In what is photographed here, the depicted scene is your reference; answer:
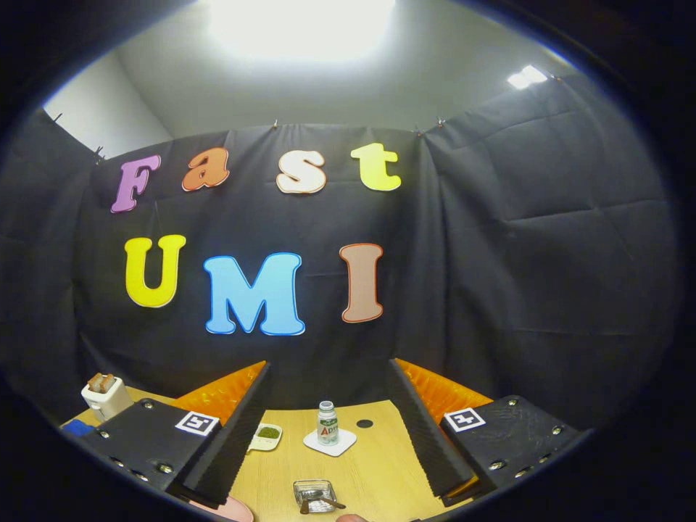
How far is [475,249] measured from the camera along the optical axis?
0.744 metres

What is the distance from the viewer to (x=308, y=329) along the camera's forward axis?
0.734 meters

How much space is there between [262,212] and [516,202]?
841 millimetres

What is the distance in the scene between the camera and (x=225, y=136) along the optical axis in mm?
781

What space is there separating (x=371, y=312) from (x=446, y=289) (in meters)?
0.308

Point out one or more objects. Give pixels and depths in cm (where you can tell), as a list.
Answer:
- white square coaster (339,447): 46.2 cm
- white toaster (106,395)
- small white dish (265,435): 48.8 cm
- light wooden bench (369,463)
- pink plate (231,510)
- small wire cutlery holder (315,495)

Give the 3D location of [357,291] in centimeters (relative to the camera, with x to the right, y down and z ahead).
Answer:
(3.4, 11.6, 79.3)

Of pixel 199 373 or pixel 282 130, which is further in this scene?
pixel 282 130

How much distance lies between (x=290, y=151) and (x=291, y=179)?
0.526 feet

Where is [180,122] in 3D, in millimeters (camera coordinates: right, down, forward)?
(-1368, -1382, 1284)

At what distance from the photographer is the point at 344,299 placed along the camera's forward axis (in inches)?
30.66

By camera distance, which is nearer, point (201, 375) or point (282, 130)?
point (201, 375)

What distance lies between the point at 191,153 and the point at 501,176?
46.72 inches

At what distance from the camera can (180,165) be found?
71.5cm

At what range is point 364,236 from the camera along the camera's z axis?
2.726ft

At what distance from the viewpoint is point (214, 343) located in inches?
25.69

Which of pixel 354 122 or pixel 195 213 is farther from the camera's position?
pixel 354 122

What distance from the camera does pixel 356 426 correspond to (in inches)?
23.26
